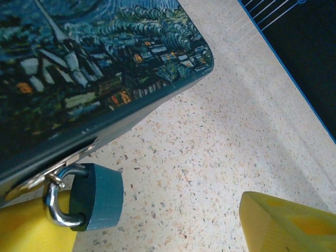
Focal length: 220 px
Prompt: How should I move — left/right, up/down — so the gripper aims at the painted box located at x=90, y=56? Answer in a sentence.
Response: The end effector points straight at the painted box located at x=90, y=56 after shifting 19 millimeters to the left and 62 millimeters up.

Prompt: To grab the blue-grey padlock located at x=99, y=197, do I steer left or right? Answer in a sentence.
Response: Relative to the gripper, the blue-grey padlock located at x=99, y=197 is on the left.

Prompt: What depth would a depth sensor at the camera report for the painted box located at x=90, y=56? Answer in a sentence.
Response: Along the camera's viewing axis, the painted box located at x=90, y=56 is 58 millimeters out.

